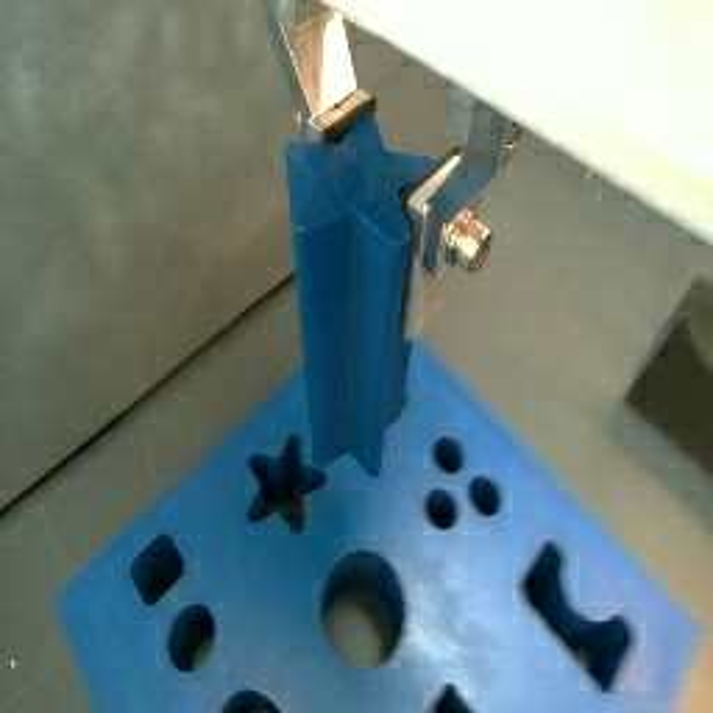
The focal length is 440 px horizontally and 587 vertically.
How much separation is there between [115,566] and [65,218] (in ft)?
0.595

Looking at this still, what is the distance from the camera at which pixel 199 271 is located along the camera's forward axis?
1.121 ft

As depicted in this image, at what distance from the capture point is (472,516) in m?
0.240

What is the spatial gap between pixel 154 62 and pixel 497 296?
0.310m

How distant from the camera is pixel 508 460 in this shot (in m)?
0.257

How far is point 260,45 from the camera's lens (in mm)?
360

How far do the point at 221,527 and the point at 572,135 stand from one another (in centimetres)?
21.6

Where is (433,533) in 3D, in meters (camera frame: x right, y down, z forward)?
(0.046, 0.070, 0.235)

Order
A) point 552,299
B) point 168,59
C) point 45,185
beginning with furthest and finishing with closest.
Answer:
point 552,299
point 168,59
point 45,185

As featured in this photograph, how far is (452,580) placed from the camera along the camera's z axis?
223 mm

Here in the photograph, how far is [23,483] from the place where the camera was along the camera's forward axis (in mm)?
283

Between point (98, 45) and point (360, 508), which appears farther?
point (98, 45)

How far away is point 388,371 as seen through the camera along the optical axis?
0.474ft

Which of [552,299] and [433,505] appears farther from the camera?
[552,299]

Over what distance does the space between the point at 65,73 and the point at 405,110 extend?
352 mm

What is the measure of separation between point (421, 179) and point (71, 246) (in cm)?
27.2

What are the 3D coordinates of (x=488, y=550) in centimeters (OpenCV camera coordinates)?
(7.5, 7.6, 23.2)

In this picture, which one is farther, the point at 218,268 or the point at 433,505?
the point at 218,268

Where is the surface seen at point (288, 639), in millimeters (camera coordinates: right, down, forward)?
(-29, 101, 209)

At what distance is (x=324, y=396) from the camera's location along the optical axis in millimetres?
159

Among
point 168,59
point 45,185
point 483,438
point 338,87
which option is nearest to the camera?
point 338,87

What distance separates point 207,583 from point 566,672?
178 millimetres

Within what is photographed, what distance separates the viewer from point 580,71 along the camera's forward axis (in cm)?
6.7
